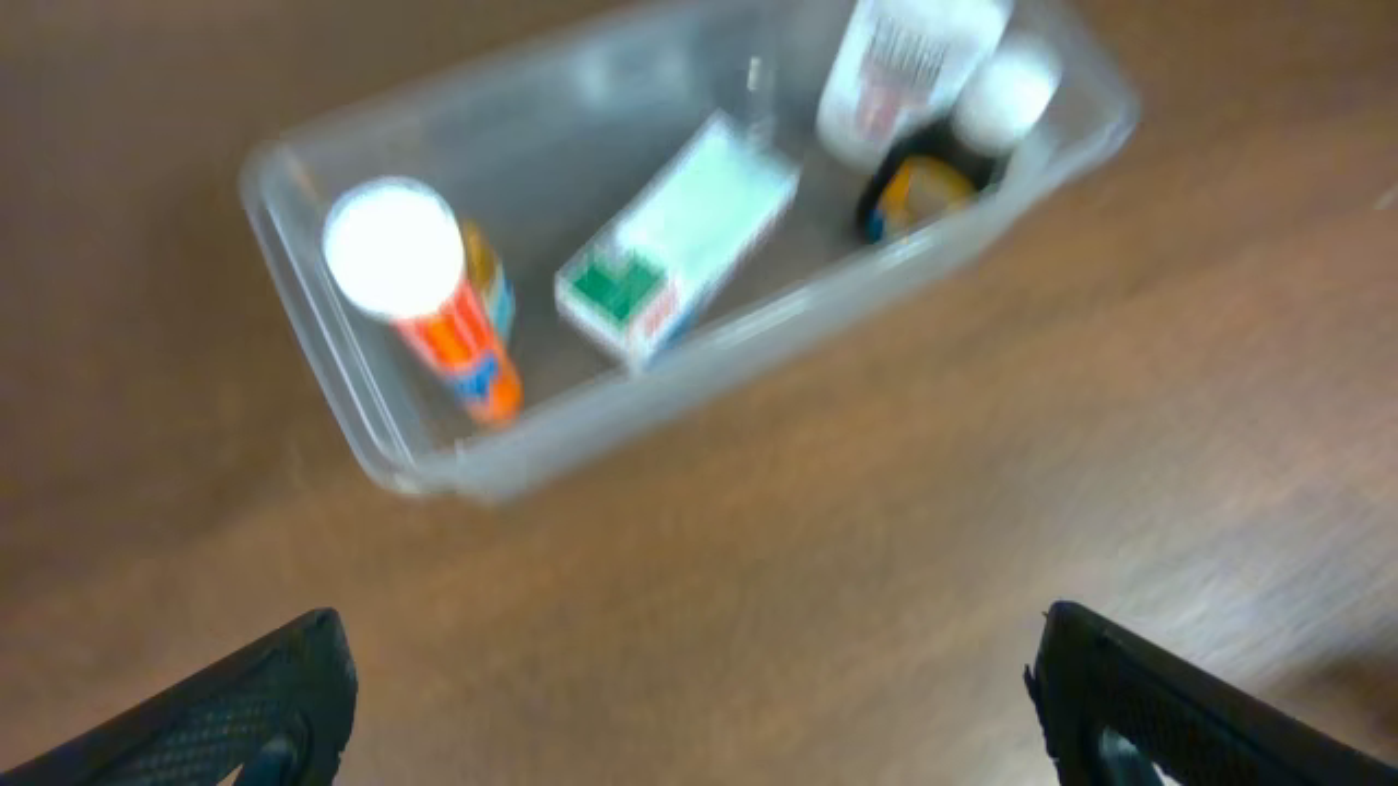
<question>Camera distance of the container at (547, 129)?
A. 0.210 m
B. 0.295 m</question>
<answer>B</answer>
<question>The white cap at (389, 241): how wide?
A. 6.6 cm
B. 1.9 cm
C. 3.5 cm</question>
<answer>C</answer>
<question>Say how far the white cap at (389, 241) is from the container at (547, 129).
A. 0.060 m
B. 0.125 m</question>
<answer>B</answer>
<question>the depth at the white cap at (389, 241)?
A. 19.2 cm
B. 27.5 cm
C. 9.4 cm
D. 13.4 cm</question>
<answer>A</answer>
